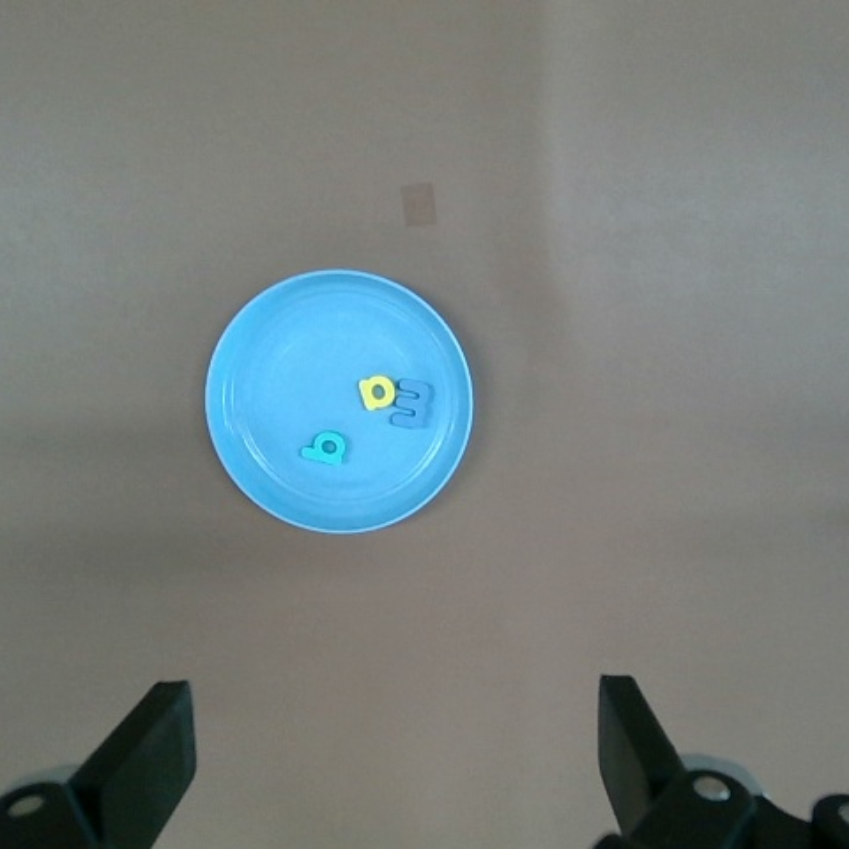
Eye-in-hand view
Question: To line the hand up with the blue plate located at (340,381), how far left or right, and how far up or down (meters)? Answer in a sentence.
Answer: Relative to where the gripper currently aims, the blue plate lies 0.069 meters left and 0.069 meters up.

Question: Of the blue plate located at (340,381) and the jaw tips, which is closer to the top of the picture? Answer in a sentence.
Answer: The blue plate located at (340,381) is nearer the top of the picture than the jaw tips.

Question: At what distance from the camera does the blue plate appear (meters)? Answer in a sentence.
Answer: Along the camera's viewing axis, the blue plate is 0.528 meters out.

